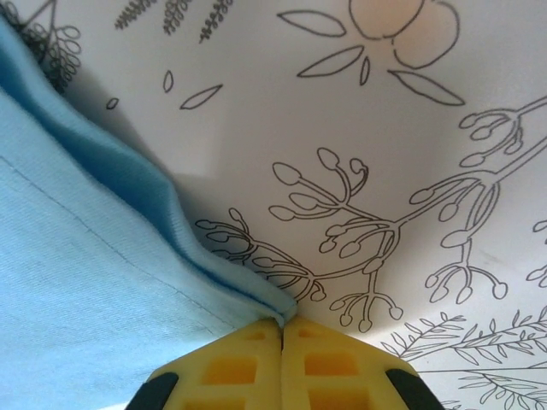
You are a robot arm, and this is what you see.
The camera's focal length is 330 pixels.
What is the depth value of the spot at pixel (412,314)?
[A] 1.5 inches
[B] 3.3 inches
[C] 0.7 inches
[B]
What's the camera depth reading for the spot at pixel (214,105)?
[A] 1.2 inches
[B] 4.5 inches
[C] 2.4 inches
[C]
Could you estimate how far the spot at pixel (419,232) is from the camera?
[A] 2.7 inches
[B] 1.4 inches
[A]
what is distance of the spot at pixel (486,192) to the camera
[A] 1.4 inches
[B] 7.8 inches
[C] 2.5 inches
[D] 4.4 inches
[C]
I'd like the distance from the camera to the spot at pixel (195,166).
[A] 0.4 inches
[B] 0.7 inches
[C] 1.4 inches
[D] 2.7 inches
[D]
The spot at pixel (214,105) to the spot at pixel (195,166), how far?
0.5 inches.
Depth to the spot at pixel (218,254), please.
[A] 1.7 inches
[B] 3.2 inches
[B]
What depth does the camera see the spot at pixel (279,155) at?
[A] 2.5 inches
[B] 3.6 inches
[A]
